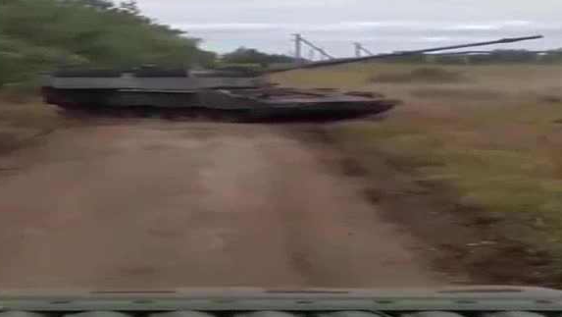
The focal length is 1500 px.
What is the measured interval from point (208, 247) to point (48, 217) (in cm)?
226

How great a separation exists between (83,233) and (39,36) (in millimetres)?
19898

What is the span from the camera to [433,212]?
46.6ft

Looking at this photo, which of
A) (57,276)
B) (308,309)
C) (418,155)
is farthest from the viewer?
(418,155)

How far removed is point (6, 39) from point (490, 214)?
1686 cm

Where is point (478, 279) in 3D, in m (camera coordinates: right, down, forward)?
(1.41, 0.86, 10.70)

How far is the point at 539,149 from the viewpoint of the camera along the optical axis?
21779 millimetres

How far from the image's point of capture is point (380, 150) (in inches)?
811

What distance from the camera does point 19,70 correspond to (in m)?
29.5

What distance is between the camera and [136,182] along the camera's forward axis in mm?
16633

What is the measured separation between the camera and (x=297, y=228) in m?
13.2

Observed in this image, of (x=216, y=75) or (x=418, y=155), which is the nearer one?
(x=418, y=155)

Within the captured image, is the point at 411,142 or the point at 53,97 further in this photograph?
the point at 53,97

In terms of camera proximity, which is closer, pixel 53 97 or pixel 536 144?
pixel 536 144

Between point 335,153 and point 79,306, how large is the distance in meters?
15.9

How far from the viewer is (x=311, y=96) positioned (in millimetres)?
26900

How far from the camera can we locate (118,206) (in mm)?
14672

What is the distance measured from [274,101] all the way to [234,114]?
89 cm

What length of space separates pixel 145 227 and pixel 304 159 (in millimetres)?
6323

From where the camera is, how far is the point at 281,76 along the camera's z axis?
35.4m

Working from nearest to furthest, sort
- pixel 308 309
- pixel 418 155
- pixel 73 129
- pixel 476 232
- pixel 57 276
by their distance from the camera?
pixel 308 309
pixel 57 276
pixel 476 232
pixel 418 155
pixel 73 129

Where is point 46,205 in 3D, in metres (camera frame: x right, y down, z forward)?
(-2.29, 0.46, 14.67)

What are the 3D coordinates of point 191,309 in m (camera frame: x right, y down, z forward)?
(-0.26, 0.44, 4.38)
